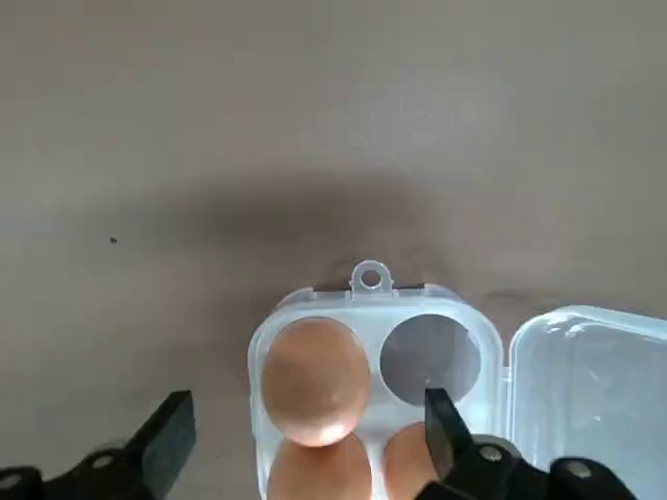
[request] is the spot at pixel x=590, y=365 behind the spot at pixel x=453, y=483 depth-wise
A) Yes
B) No
[reply] A
[request] How much deeper does the carton at x=392, y=409 sit in the image than the spot at pixel x=607, y=472?
A) 18.7 centimetres
B) 29.0 centimetres
C) 12.1 centimetres
D) 7.8 centimetres
[reply] D
[request] Tell me the distance from the viewpoint to the spot at pixel x=67, y=116.
A) 17.4 centimetres
B) 37.5 centimetres
C) 25.6 centimetres
D) 11.9 centimetres
[reply] A
[request] How far away does the spot at pixel x=183, y=217 sit from the point where this was shot?
A) 18.0 centimetres
B) 10.5 centimetres
[reply] A
[request] Guess how far the spot at pixel x=458, y=57 is from the lens.
A) 10.4 centimetres
B) 16.5 centimetres
[reply] B
[request] Tell me the distance from the viewpoint to the spot at pixel x=155, y=70.
A) 75.6 centimetres
B) 8.1 centimetres
C) 35.9 centimetres
D) 17.0 centimetres
[reply] D
[request] How far does the spot at pixel x=453, y=483 sit from the carton at x=392, y=409?
A) 4.0 centimetres
B) 8.7 centimetres
[reply] B
